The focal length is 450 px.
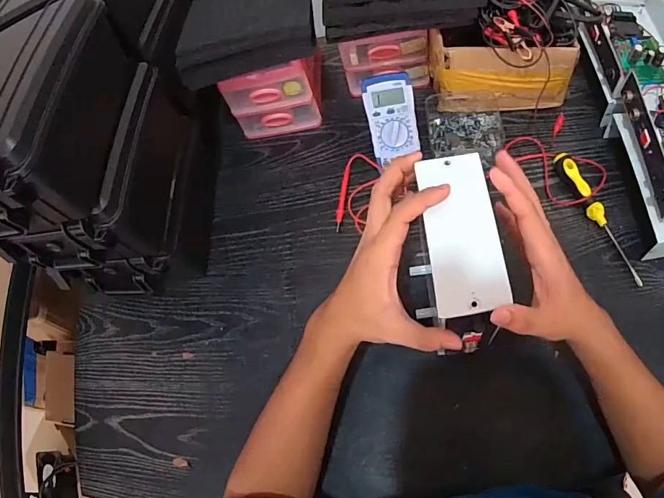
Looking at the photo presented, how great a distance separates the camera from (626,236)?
502 millimetres

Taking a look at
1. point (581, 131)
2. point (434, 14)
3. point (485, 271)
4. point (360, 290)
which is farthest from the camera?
point (581, 131)

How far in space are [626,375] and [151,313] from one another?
1.970 feet

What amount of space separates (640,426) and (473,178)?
0.307m

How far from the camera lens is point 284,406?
1.331 feet

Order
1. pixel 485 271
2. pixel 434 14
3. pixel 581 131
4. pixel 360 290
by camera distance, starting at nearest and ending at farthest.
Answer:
pixel 485 271 → pixel 360 290 → pixel 434 14 → pixel 581 131

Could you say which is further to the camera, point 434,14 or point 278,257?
point 278,257

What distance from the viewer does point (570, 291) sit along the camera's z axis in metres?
0.347

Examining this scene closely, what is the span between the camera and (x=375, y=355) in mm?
538

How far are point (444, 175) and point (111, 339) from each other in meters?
0.551

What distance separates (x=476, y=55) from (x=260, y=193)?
366 millimetres

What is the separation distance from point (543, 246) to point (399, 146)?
0.945ft

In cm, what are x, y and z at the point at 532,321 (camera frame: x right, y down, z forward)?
(15.1, 6.1, 31.5)

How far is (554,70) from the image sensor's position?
52.2 cm

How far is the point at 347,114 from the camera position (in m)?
0.687

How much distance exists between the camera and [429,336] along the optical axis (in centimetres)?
34.9

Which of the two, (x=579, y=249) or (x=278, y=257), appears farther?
(x=278, y=257)

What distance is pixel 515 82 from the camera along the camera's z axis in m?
0.557

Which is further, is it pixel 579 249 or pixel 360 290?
pixel 579 249

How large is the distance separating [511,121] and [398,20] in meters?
0.245

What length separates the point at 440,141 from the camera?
61.9 centimetres

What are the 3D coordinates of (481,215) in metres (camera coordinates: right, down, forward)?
(0.123, -0.026, 0.352)

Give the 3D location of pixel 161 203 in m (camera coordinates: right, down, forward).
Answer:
(-0.208, -0.047, 0.511)
